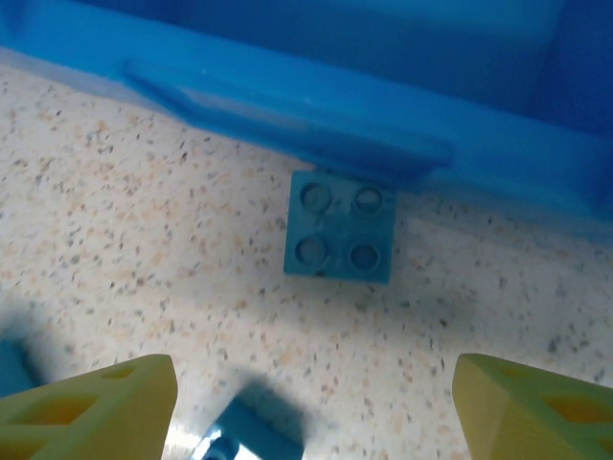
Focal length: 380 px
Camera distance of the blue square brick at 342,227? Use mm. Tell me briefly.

Roughly 111 mm.

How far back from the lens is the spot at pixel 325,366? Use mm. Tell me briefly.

I'd estimate 131 mm.

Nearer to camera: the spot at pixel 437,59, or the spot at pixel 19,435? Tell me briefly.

The spot at pixel 19,435, I think.

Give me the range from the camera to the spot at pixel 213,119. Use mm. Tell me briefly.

It's 106 mm away.

